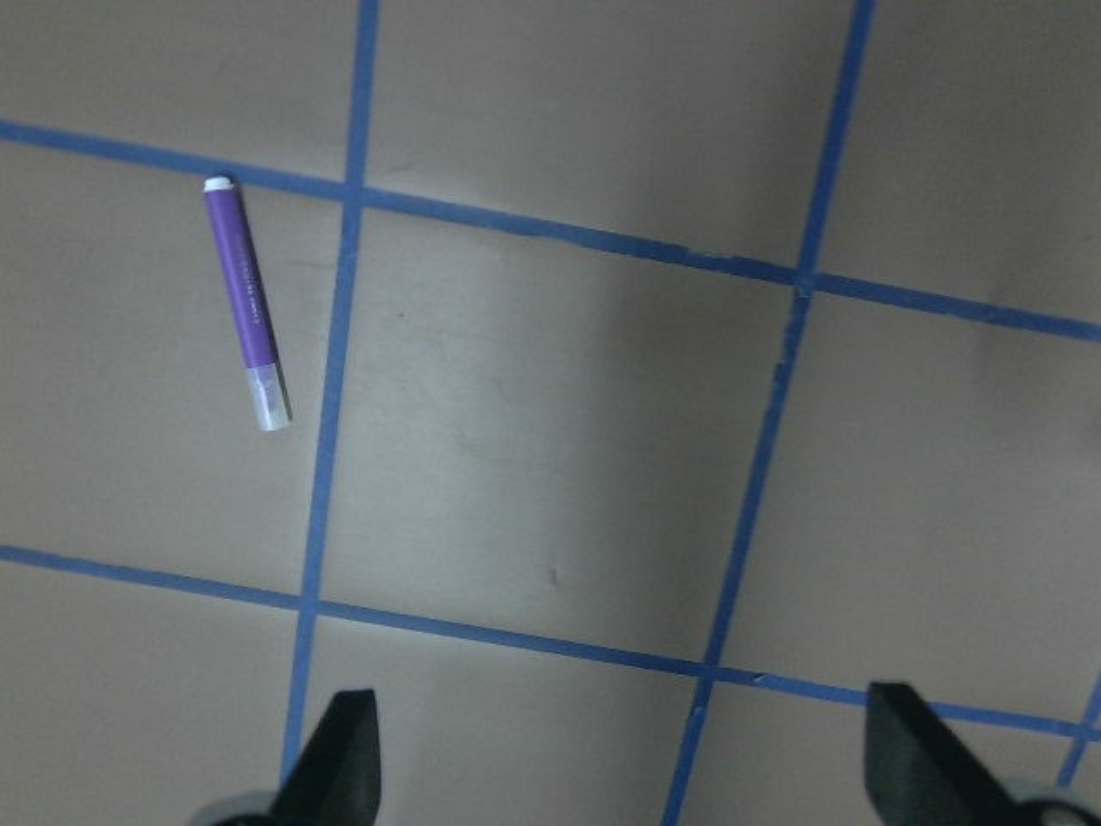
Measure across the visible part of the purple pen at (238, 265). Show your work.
Real size ≈ 13.5 cm
Opposite edges: (218, 177), (277, 428)
Apparent size = sqrt((277 - 218)^2 + (428 - 177)^2) = 258 px
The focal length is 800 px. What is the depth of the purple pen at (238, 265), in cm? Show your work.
Distance from the camera = focal length * real size / apparent size = 800 * 13.5 / 258 = 41.9 cm
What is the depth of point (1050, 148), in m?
0.411
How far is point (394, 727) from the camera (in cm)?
49.6
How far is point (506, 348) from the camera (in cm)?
43.7
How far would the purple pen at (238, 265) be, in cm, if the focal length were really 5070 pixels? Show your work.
Distance from the camera = focal length * real size / apparent size = 5070 * 13.5 / 258 = 265.3 cm
